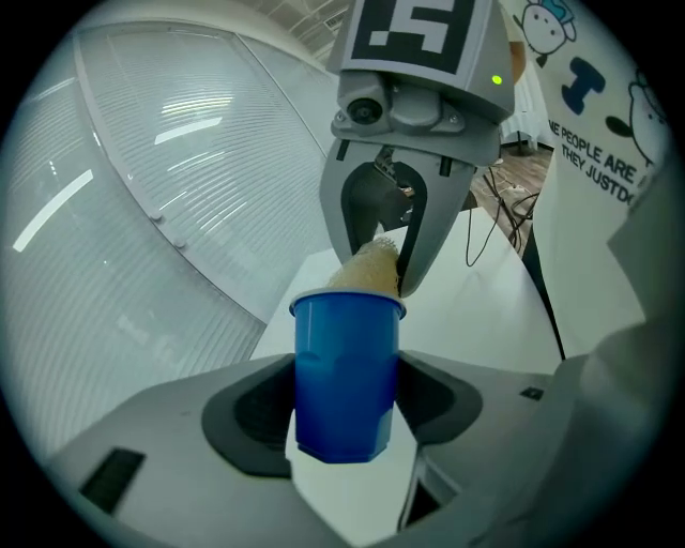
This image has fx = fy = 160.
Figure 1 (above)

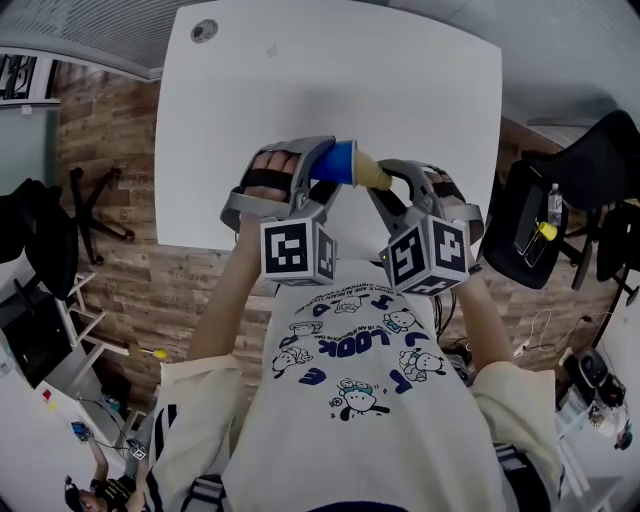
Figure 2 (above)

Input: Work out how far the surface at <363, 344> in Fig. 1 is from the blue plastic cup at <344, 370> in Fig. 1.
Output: Estimated: 1.7 centimetres.
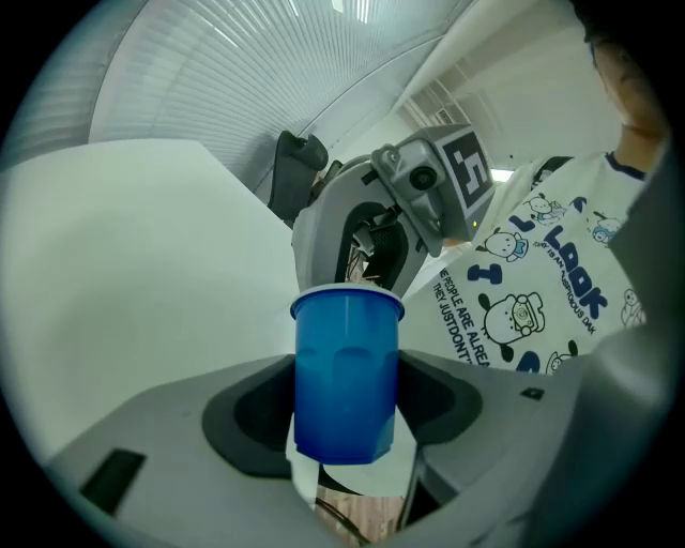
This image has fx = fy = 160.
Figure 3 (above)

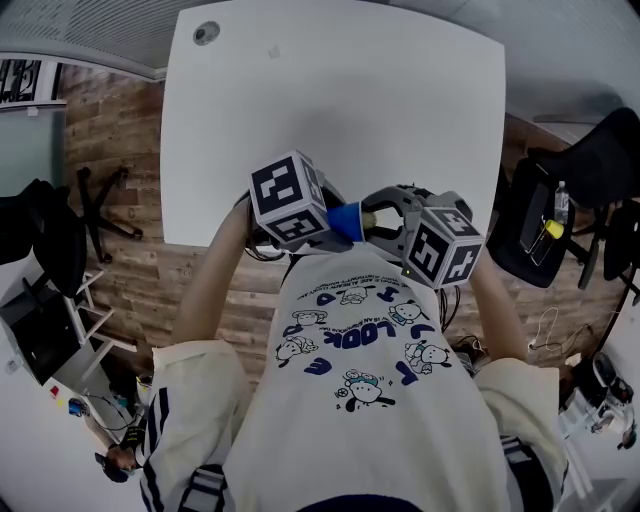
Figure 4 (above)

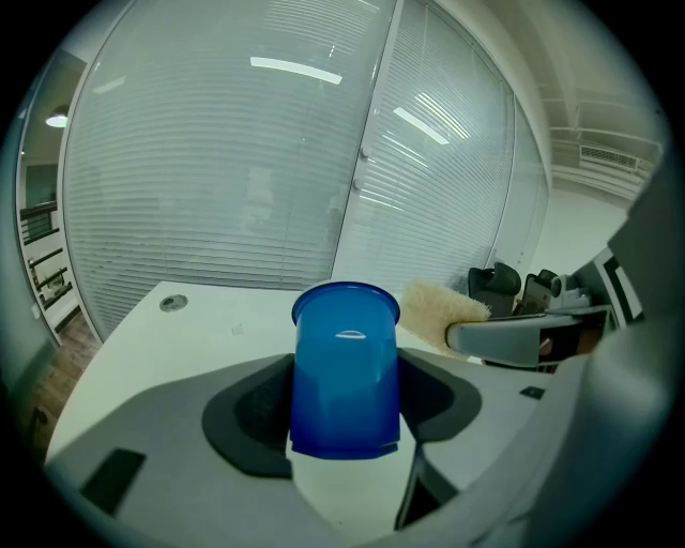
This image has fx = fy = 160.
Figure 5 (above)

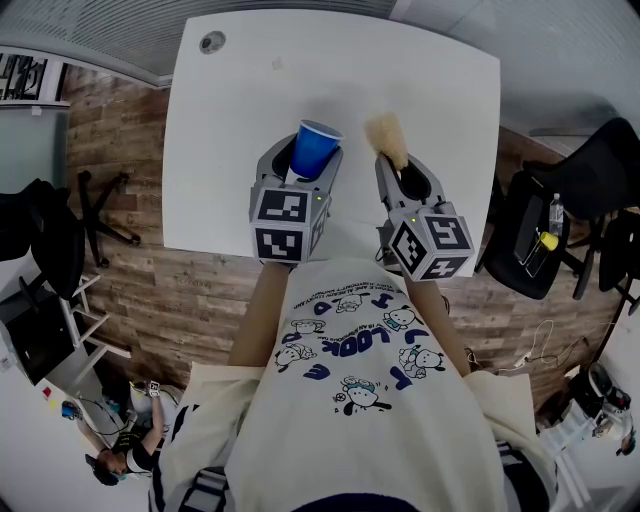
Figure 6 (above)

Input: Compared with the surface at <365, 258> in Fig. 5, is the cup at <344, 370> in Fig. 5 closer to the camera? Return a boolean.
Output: True
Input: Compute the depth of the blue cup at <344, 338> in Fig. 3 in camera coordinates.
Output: The camera is 8.6 centimetres from the blue cup at <344, 338> in Fig. 3.
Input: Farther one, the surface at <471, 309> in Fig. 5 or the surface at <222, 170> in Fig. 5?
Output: My answer is the surface at <222, 170> in Fig. 5.
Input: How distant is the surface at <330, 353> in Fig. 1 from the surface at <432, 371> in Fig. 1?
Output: 5.3 centimetres or so.
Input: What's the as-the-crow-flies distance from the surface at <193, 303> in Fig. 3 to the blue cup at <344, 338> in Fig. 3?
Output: Best guess: 18.1 centimetres.
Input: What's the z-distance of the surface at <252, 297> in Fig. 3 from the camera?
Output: Approximately 21.8 centimetres.
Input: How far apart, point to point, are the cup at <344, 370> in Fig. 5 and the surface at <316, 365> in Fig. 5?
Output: Estimated: 1.6 centimetres.
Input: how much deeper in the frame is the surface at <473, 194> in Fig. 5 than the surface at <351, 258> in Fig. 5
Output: 7.9 centimetres, approximately.
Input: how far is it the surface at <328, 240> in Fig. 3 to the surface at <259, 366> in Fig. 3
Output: Around 8.2 centimetres.
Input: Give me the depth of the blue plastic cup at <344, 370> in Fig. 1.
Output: Looks like 7.6 centimetres.
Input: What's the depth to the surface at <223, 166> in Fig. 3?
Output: About 31.2 centimetres.
